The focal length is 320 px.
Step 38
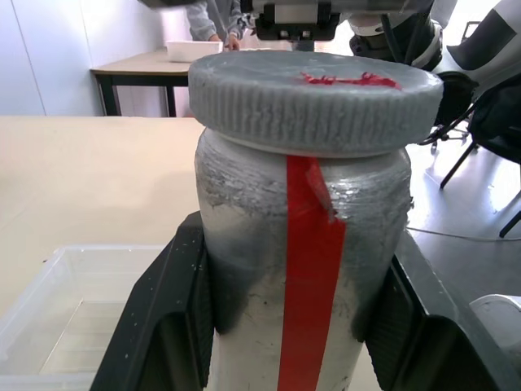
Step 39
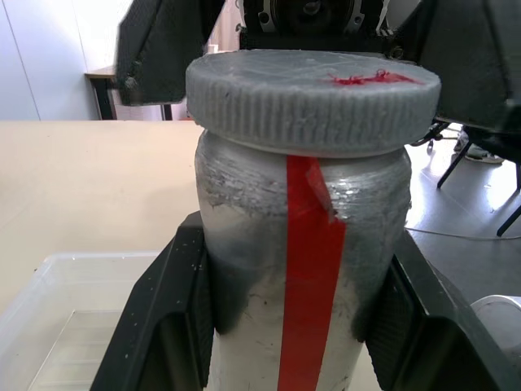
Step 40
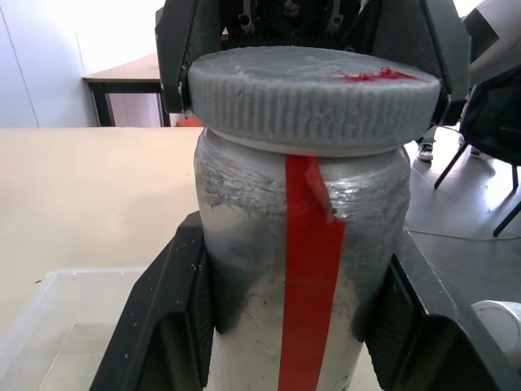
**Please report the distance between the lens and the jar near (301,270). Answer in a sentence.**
From the viewpoint of this photo, the jar near (301,270) is 5.9 cm away.

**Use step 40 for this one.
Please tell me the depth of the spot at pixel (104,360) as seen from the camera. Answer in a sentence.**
By my estimate, the spot at pixel (104,360) is 5.5 cm from the camera.

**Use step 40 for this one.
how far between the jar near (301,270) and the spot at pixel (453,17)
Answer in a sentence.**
Between the jar near (301,270) and the spot at pixel (453,17), the distance is 6.2 cm.

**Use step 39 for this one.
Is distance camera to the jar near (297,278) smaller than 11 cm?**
yes

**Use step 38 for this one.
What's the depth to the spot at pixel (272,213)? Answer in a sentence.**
In camera coordinates, the spot at pixel (272,213) has a depth of 5.7 cm.

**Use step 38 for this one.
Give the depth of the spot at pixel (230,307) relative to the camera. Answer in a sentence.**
By my estimate, the spot at pixel (230,307) is 7.1 cm from the camera.

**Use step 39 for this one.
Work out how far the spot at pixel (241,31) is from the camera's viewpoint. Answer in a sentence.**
Relative to the camera, the spot at pixel (241,31) sits at a depth of 13.0 cm.

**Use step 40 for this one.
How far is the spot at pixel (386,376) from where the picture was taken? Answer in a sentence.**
The spot at pixel (386,376) is at a depth of 6.7 cm.

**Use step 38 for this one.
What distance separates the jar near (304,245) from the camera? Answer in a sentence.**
From the lens, the jar near (304,245) is about 5.8 cm away.

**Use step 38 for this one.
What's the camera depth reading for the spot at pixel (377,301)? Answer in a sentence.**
In camera coordinates, the spot at pixel (377,301) has a depth of 7.1 cm.

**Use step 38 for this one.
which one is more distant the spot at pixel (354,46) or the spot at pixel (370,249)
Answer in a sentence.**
Given the spot at pixel (354,46) and the spot at pixel (370,249), the farther one from the lens is the spot at pixel (354,46).

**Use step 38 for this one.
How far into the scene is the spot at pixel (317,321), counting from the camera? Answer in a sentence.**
Along the camera's viewing axis, the spot at pixel (317,321) is 6.6 cm out.

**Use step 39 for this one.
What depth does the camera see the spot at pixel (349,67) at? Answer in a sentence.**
The spot at pixel (349,67) appears at a camera distance of 6.4 cm.

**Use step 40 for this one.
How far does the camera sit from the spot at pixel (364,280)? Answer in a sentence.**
The distance from the camera to the spot at pixel (364,280) comes out to 6.3 cm.

